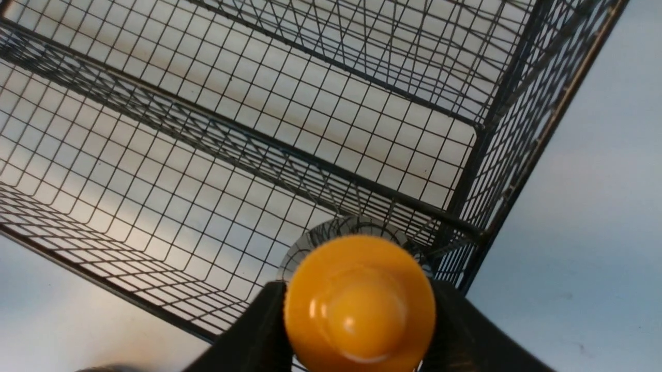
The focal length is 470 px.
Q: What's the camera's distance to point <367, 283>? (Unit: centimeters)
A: around 8.7 centimeters
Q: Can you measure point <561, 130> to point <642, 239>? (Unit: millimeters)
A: around 83 millimeters
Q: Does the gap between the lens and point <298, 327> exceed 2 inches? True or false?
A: true
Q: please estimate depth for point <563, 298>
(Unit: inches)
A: around 11.4 inches
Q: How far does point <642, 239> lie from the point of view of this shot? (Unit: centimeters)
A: around 29.2 centimeters
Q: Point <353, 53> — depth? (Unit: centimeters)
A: around 32.1 centimeters
